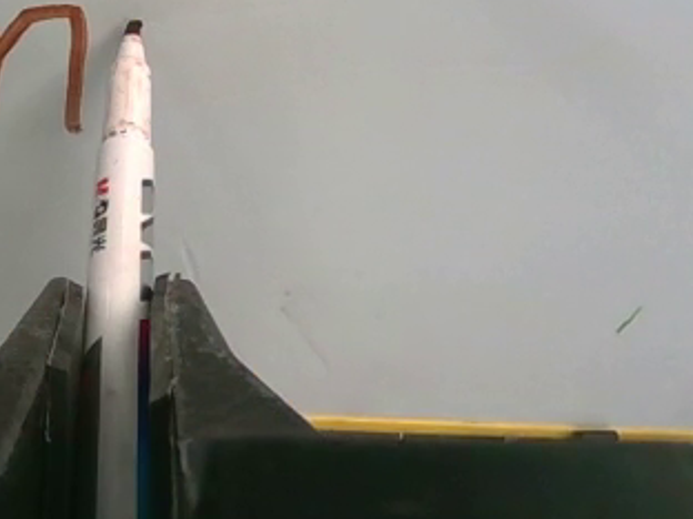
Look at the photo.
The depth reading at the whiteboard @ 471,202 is 0.242 m.
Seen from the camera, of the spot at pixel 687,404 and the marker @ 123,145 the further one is the spot at pixel 687,404.
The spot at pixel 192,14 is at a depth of 0.187 m.
